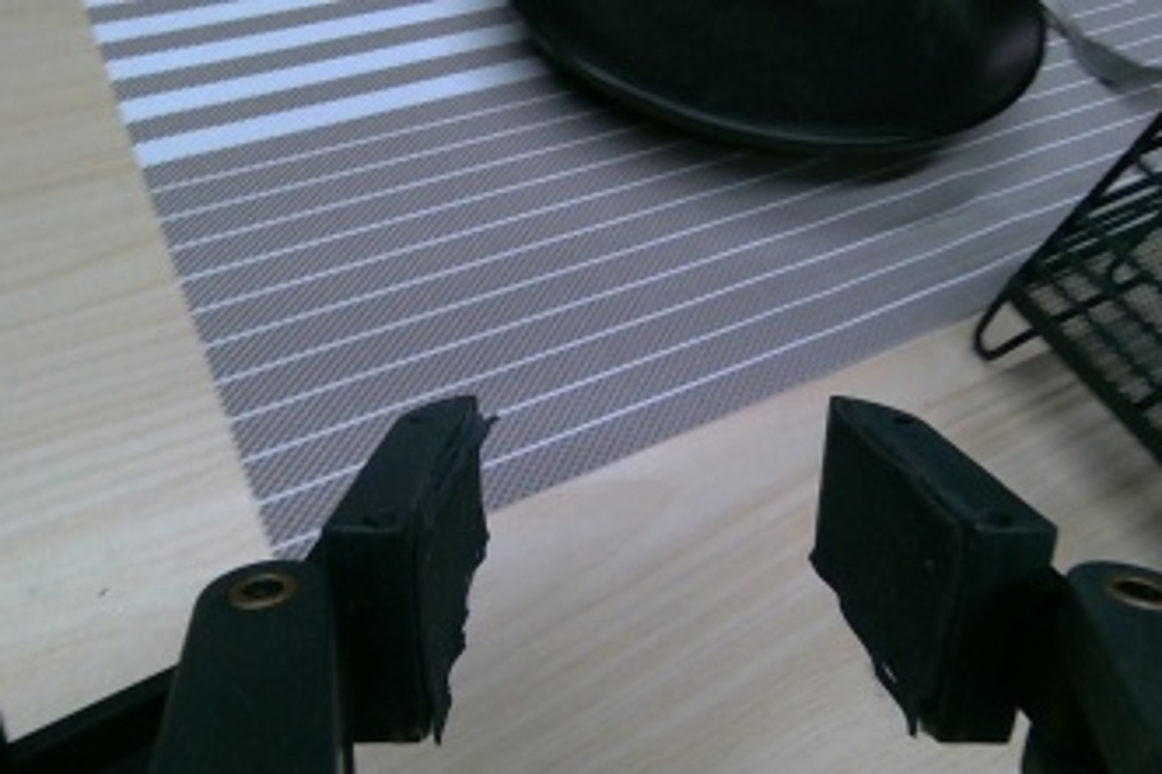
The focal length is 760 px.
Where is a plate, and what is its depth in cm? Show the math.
Position in the image: (796, 61)
Endpoints: (579, 77), (1034, 77)
Size in pixels = 1034 - 579 = 455 px
Actual size: about 15.8 cm
Depth = focal length * actual size / size in pixels = 760 * 15.8 / 455 = 26.4 cm
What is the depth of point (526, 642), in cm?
17.2
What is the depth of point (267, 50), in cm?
26.8
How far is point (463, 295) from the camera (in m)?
0.220
